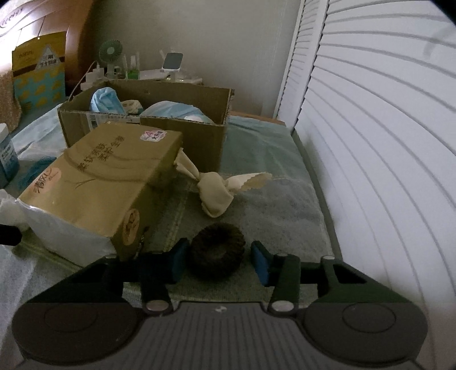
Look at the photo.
- Kindly provide the distance between the cardboard box near (x=203, y=139) and the knotted cream cloth near (x=217, y=191). (in cm) No need to be exact.
- 7cm.
- For my lab report, what is the width of the dark scrunchie near (x=216, y=251) (cm)? No need to be exact.
- 4cm.
- Of the two, the knotted cream cloth near (x=217, y=191) and the dark scrunchie near (x=216, y=251), which one is farther back?
- The knotted cream cloth.
- How far does the camera sit from the cardboard box near (x=203, y=139) (cm)? No need to be exact.
- 21cm.
